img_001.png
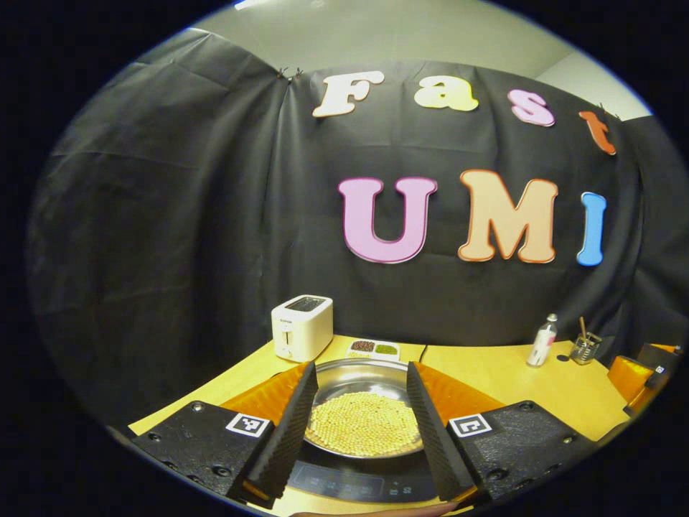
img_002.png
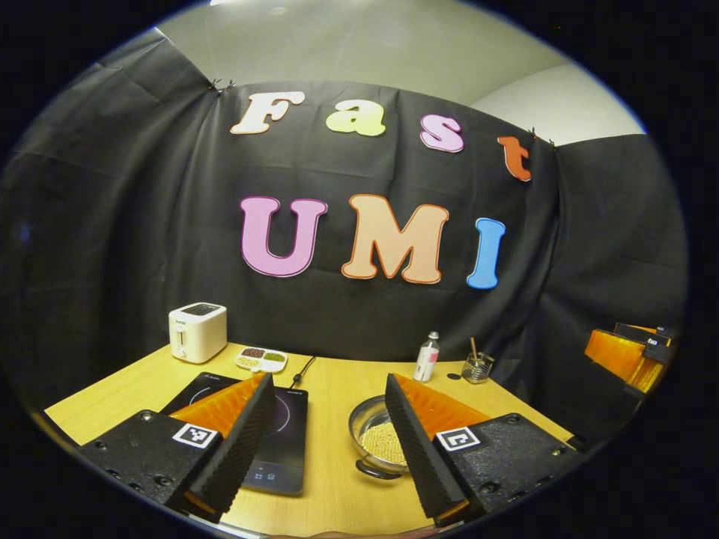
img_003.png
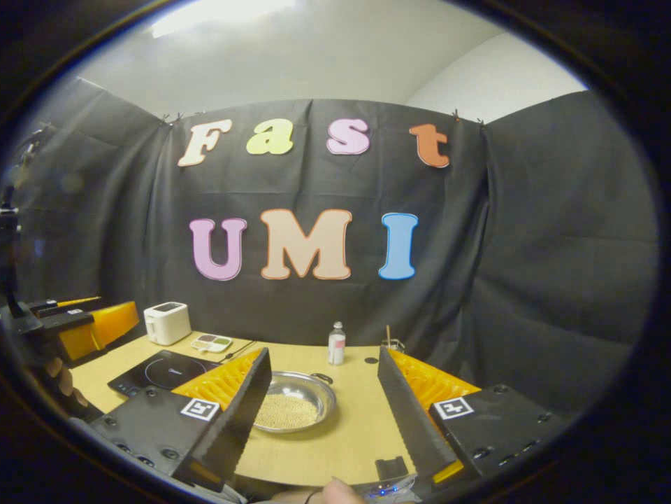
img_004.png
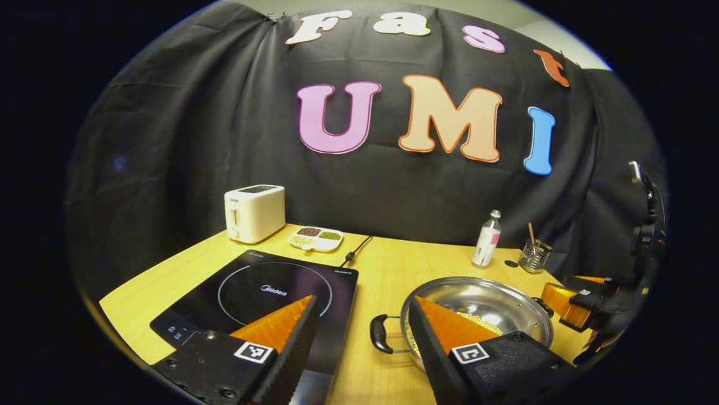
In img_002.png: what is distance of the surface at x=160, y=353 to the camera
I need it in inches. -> ~19.2 in
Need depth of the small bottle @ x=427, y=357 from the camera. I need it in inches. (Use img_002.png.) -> ~25.2 in
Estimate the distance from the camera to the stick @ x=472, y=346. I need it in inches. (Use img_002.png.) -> ~27.7 in
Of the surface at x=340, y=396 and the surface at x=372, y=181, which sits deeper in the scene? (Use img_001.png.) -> The surface at x=372, y=181
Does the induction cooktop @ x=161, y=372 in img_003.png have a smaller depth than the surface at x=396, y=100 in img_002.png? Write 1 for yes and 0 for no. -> 1
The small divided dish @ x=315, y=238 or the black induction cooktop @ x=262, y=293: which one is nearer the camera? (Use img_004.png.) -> The black induction cooktop
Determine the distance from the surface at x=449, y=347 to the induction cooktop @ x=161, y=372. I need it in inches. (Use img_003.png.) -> ~47.4 in
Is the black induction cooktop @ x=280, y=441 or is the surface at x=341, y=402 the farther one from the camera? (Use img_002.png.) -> The surface at x=341, y=402
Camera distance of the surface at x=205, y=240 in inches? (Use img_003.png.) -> ~35.2 in
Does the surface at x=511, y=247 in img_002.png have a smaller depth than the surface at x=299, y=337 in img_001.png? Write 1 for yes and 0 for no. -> 0
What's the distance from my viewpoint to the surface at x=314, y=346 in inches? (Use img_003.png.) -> ~35.8 in
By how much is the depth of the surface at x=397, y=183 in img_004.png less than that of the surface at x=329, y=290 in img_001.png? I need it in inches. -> 5.4 in
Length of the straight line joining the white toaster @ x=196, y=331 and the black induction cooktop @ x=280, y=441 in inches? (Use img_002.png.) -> ~15.9 in
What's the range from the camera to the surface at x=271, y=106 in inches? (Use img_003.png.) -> ~35.0 in
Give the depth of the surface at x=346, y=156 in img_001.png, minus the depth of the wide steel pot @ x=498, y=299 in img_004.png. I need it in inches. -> 17.4 in
